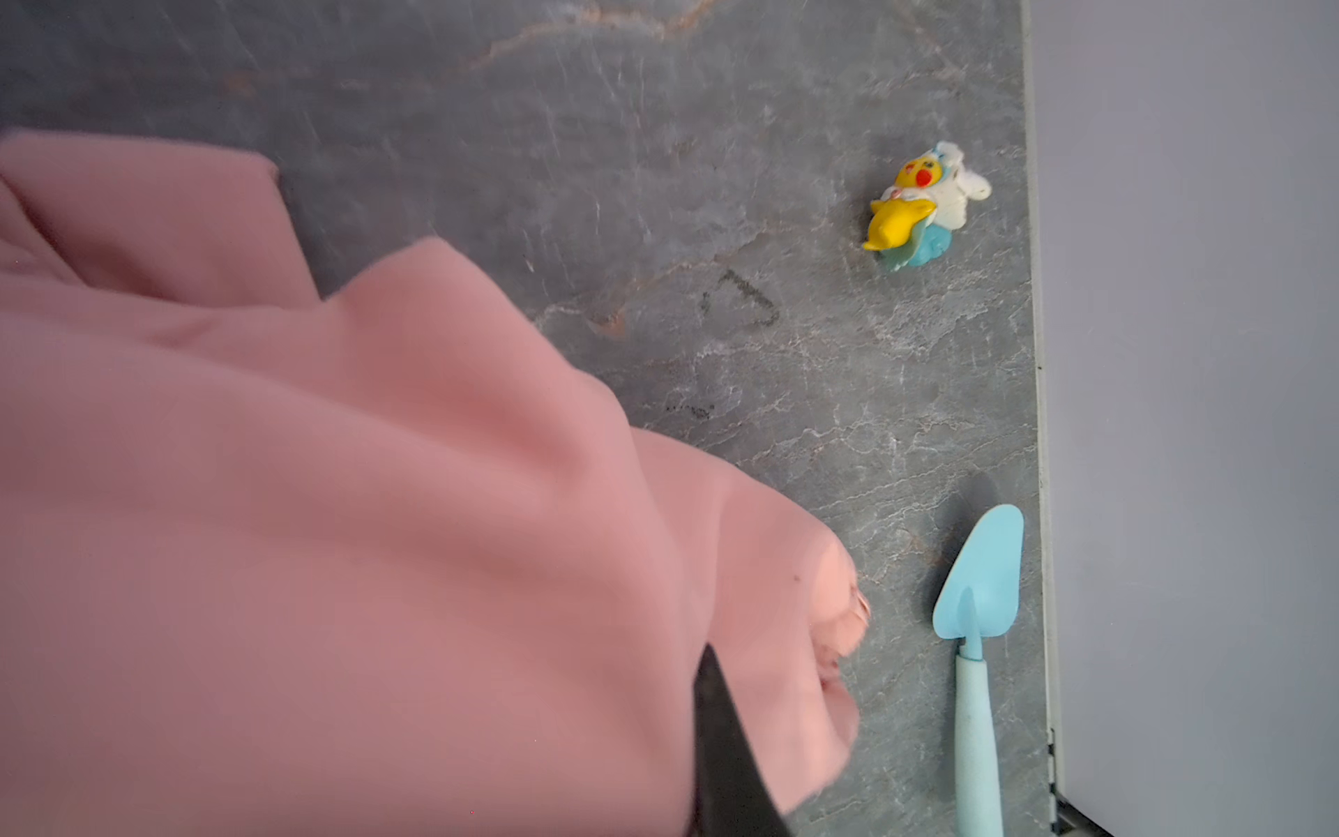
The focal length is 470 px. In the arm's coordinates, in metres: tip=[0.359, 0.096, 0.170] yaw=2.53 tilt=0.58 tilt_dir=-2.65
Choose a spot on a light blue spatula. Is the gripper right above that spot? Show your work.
Light blue spatula: at (977, 616)
Going straight down, the gripper lands at: (587, 520)
Error right in the image ~ 0.253 m
Error up in the image ~ -0.072 m
Image right, in the arm's axes = (cos(yaw), sin(yaw)) = (cos(2.53), sin(2.53)) = (-0.819, 0.574)
Image up, in the arm's axes = (-sin(yaw), cos(yaw)) = (-0.574, -0.819)
Move = error right * image right + error up * image up = 0.253 * (-0.819, 0.574) + (-0.072) * (-0.574, -0.819) = (-0.166, 0.204) m
New position = tip + move = (0.359, 0.096) + (-0.166, 0.204) = (0.193, 0.300) m
Length of the move = sqrt((-0.166)**2 + 0.204**2) = 0.263 m
Lined up (within 0.02 m)? 0.263 >= 0.02, so no
